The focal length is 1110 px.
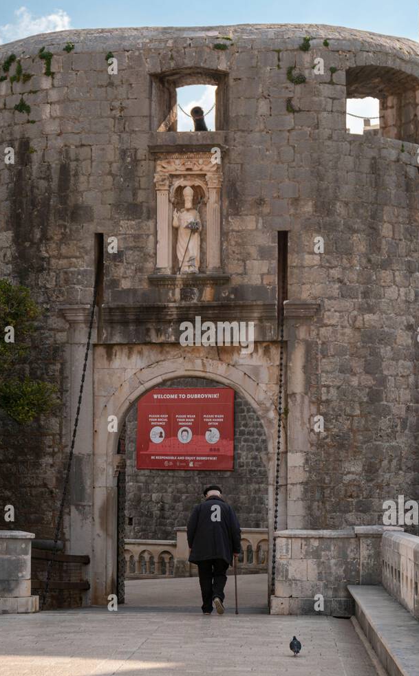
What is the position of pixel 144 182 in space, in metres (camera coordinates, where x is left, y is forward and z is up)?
(0.81, 13.83, 1.93)

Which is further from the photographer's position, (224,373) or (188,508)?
(188,508)

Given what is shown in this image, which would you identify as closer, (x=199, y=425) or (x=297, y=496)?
(x=297, y=496)

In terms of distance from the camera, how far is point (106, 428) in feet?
45.4

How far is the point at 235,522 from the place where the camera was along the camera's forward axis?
37.0 ft

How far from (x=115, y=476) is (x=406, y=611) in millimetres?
6032

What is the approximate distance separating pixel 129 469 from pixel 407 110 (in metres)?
11.2

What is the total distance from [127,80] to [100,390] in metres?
3.89

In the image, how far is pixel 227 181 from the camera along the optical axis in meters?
13.8

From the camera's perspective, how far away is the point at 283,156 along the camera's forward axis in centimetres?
1382

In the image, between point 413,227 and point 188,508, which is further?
point 188,508

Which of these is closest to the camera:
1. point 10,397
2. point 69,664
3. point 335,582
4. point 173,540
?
point 69,664

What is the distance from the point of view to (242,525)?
22544 millimetres

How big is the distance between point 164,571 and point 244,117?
35.4 ft

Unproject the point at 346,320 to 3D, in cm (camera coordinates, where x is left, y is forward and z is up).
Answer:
(-169, 1373, 21)

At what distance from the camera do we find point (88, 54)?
1409cm

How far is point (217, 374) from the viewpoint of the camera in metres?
13.8

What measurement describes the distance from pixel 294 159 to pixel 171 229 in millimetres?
1747

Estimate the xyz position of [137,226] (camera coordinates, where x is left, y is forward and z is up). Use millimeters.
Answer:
(894, 13805, 1379)

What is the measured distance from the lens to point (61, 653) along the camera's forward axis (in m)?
7.87

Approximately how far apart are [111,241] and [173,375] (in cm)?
183

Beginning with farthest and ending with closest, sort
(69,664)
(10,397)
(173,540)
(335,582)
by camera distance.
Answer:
(173,540), (10,397), (335,582), (69,664)

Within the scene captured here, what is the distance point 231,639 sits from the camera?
352 inches
